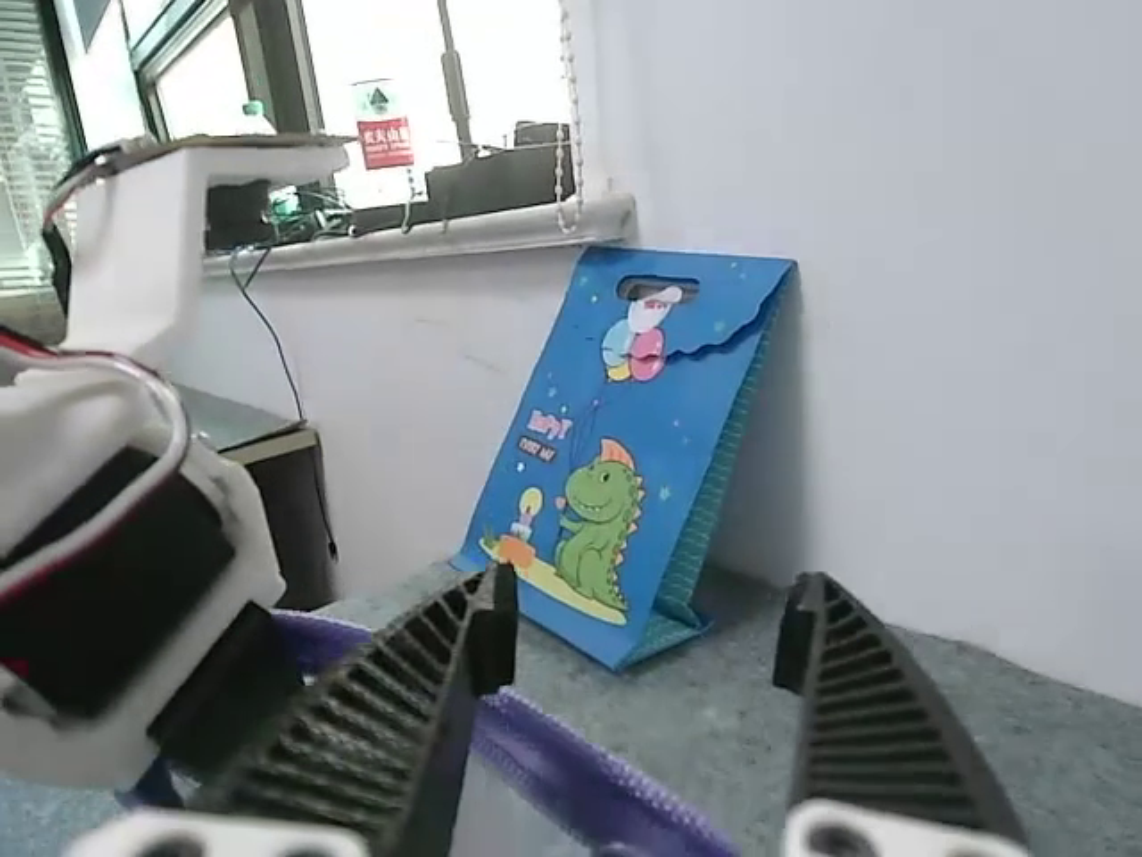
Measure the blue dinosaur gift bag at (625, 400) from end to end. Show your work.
Real span ≈ 26.9 cm
Edges: (569, 639), (660, 251)
Span in pixels = √((660 − 569)² + (639 − 251)²) = 399 px
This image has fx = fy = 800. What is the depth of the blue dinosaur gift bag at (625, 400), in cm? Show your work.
Distance from the camera = focal length × real span / span in pixels = 800 × 26.9 / 399 = 53.9 cm
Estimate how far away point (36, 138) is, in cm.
214.4
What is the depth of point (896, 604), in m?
0.49
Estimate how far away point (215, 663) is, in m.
0.14
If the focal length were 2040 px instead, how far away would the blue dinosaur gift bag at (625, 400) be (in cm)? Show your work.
Distance from the camera = focal length × real span / span in pixels = 2040 × 26.9 / 399 = 137.5 cm
